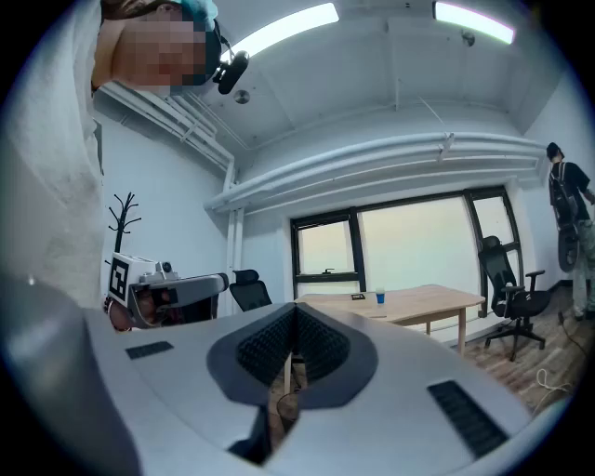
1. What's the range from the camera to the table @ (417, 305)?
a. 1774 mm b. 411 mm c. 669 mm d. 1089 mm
c. 669 mm
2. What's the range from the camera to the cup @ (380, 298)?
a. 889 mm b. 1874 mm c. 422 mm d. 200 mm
a. 889 mm
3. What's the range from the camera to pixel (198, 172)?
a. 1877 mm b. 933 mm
a. 1877 mm
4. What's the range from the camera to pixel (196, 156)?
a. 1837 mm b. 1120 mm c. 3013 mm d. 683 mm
a. 1837 mm
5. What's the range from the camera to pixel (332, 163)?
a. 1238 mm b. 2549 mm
a. 1238 mm
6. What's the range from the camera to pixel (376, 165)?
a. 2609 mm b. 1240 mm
b. 1240 mm
